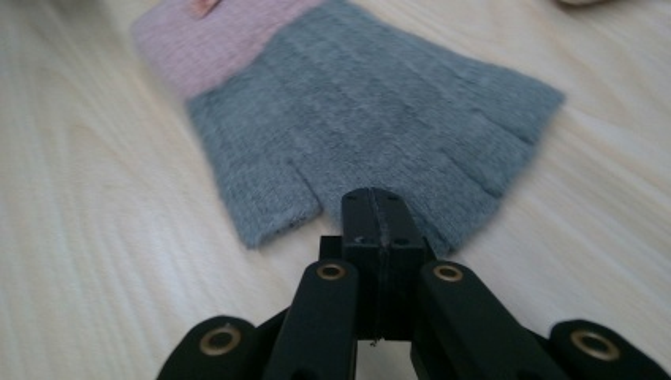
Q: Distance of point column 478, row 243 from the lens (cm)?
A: around 10.9 cm
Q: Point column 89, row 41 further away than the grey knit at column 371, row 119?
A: yep
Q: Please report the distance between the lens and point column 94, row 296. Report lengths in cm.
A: around 12.2 cm
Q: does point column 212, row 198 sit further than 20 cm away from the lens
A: nope
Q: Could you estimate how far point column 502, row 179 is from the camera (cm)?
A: around 11.0 cm
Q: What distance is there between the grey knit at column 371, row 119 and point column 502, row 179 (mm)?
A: around 48 mm
